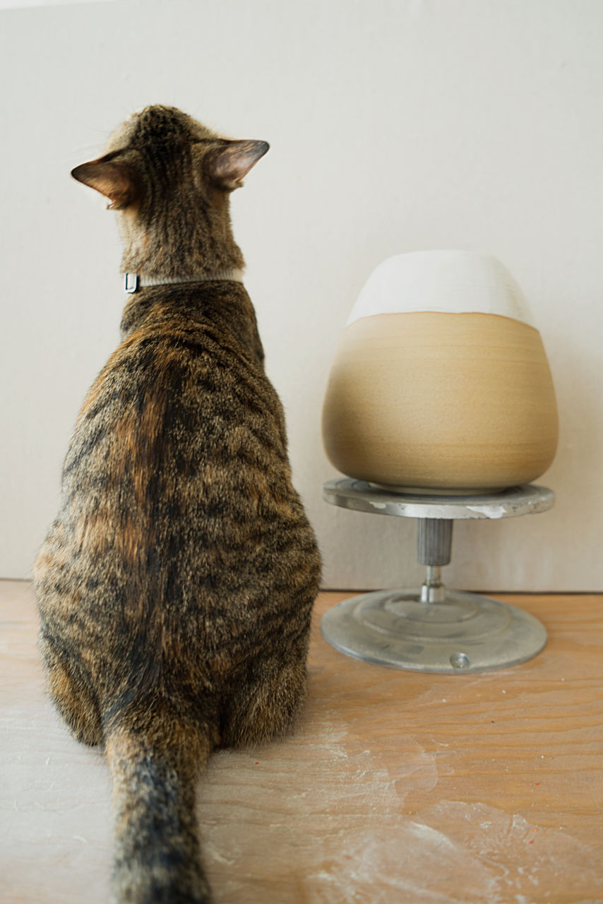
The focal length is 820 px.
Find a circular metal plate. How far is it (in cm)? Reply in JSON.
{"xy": [435, 503], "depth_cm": 62.7}
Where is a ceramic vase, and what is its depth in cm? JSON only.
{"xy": [440, 380], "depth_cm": 62.4}
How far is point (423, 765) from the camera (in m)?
0.52
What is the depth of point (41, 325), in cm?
84.8
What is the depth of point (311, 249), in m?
0.82
